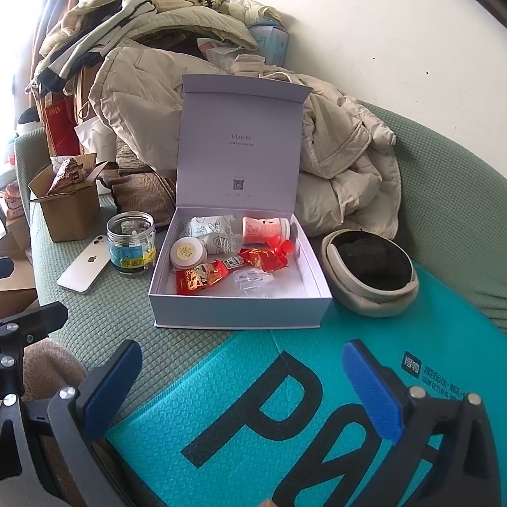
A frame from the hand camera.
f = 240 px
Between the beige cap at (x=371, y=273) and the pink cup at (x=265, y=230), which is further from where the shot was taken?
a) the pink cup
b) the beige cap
a
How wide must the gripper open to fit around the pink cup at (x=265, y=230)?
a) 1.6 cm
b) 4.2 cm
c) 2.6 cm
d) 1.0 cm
b
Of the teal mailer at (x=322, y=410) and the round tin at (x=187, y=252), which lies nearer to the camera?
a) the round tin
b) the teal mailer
b
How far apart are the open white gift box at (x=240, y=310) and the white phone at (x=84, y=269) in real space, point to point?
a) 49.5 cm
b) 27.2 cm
b
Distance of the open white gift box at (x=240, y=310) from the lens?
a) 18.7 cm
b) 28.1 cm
b
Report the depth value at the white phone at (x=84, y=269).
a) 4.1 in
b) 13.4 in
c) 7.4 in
b
